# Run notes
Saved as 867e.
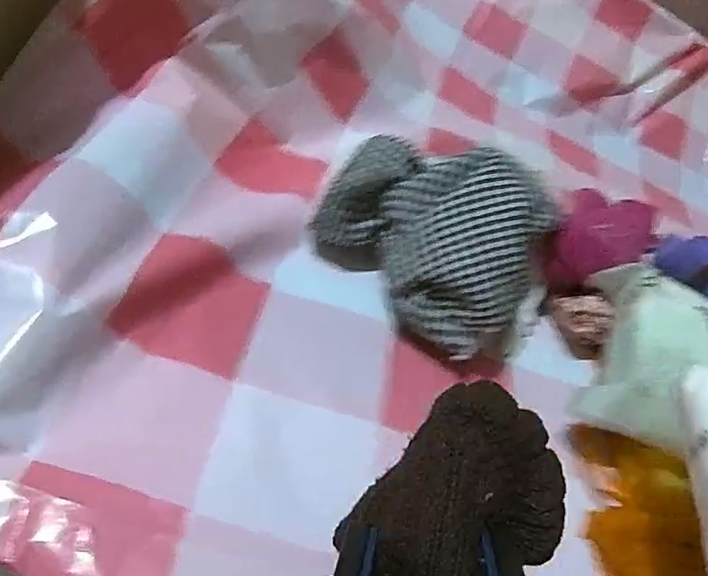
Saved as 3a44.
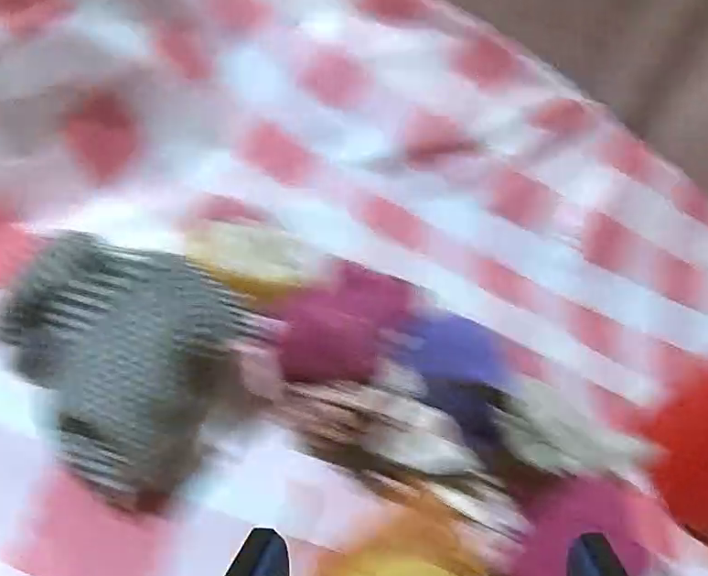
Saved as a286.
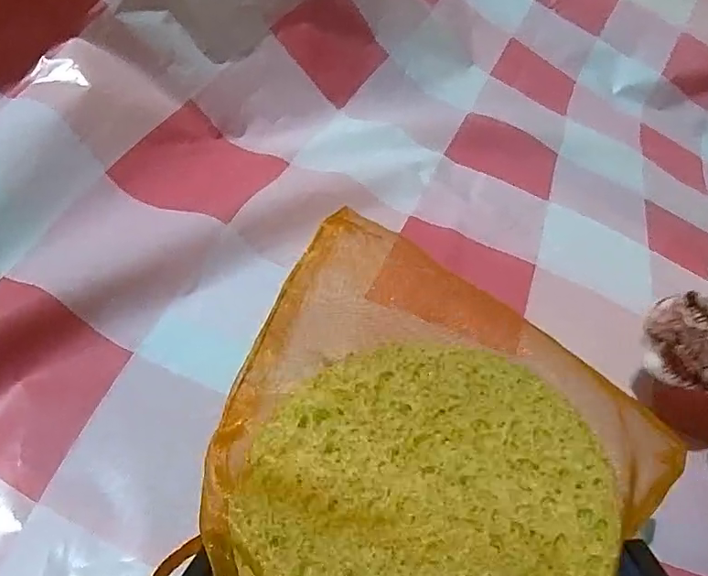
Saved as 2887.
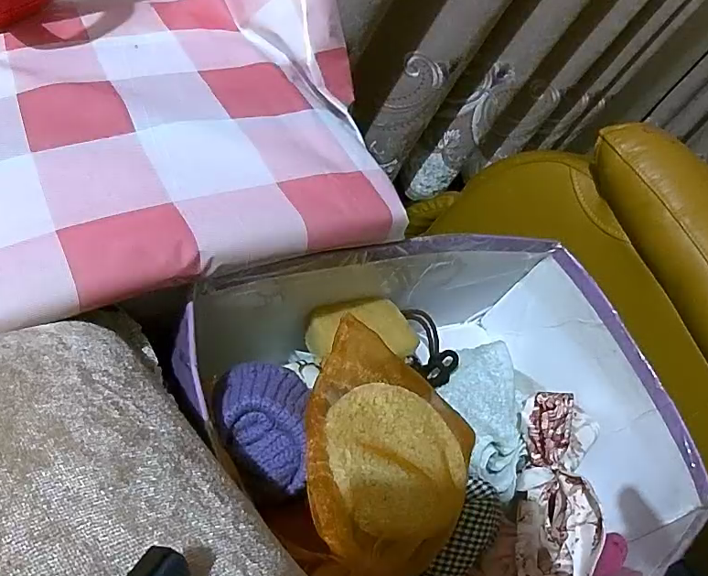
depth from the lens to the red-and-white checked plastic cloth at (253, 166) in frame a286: 23.0 cm
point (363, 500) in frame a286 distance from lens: 9.9 cm
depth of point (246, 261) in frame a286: 19.6 cm
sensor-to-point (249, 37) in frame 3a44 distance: 47.4 cm
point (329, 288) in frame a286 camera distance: 13.0 cm
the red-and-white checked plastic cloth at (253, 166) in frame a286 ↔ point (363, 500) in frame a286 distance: 16.5 cm
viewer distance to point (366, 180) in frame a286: 24.2 cm
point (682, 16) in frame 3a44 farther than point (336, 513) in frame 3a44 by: 24.4 cm
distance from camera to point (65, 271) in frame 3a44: 19.8 cm
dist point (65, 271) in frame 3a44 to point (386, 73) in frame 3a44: 39.6 cm
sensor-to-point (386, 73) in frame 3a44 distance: 51.4 cm
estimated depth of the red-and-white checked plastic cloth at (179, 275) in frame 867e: 22.0 cm
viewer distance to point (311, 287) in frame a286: 13.1 cm
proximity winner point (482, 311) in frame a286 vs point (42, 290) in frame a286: Point (482, 311) in frame a286
